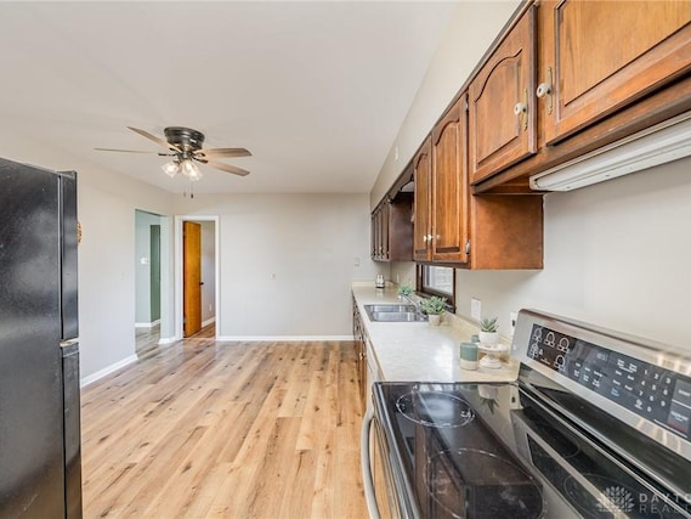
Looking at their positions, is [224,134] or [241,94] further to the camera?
[224,134]

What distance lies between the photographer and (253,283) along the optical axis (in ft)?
18.0

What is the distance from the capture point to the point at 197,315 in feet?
20.0

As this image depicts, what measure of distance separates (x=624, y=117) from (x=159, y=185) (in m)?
5.44

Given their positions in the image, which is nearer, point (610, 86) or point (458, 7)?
point (610, 86)

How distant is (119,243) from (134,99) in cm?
256

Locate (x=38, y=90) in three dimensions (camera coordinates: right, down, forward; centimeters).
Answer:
(-197, -108, 210)

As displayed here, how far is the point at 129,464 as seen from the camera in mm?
2219

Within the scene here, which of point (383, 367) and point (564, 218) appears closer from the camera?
point (564, 218)

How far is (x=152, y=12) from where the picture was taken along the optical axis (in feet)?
4.76

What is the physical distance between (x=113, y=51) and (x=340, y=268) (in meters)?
4.10

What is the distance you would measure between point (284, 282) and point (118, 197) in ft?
8.40

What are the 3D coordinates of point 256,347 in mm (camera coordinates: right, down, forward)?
(-1372, 1352, 5106)

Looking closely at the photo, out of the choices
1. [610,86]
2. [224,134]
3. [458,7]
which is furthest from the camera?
[224,134]

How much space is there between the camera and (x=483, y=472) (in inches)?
29.3

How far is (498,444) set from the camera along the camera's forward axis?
86cm

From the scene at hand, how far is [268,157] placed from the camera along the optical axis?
3.54 metres

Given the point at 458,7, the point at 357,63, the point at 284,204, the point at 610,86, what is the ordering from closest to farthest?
the point at 610,86
the point at 458,7
the point at 357,63
the point at 284,204

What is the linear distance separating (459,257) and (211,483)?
202 centimetres

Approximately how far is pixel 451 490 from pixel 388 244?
9.81ft

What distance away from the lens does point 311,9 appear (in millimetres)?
1447

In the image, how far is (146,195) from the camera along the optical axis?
186 inches

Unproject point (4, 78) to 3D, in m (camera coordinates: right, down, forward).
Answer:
(-2.04, -1.08, 1.96)
